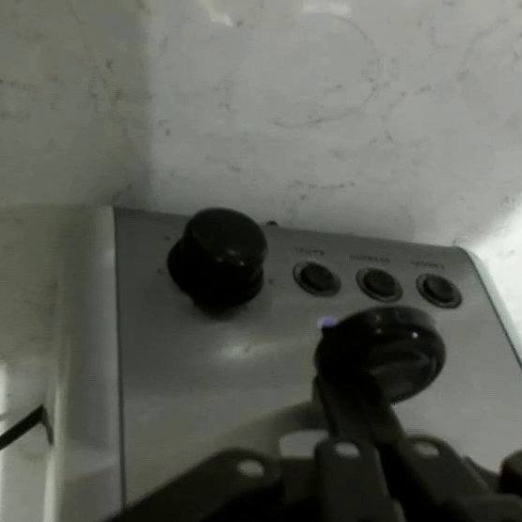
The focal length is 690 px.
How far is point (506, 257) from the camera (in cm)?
29.1
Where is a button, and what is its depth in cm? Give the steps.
Position in the image: (378, 285)
Opposite edges: (356, 279), (401, 290)
Apparent size = sqrt((401 - 356)^2 + (290 - 279)^2) = 46 px
Actual size ≈ 1.5 cm
Depth = focal length * actual size / apparent size = 690 * 1.5 / 46 = 22.5 cm
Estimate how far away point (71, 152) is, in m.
0.227
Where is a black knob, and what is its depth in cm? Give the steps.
Position in the image: (219, 252)
Opposite edges: (195, 302), (247, 216)
Apparent size = sqrt((247 - 195)^2 + (302 - 216)^2) = 100 px
Actual size ≈ 3.0 cm
Depth = focal length * actual size / apparent size = 690 * 3.0 / 100 = 20.7 cm
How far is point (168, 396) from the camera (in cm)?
18.4
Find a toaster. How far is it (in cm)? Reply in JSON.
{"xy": [191, 399], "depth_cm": 18.5}
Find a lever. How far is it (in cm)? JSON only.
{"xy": [402, 351], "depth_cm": 16.0}
